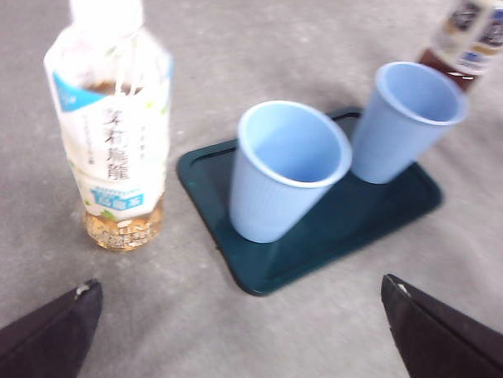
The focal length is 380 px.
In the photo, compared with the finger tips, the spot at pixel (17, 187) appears higher.
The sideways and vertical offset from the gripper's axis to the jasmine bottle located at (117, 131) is 68 millimeters left and 33 millimeters up.
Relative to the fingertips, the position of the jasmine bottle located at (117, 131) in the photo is higher.
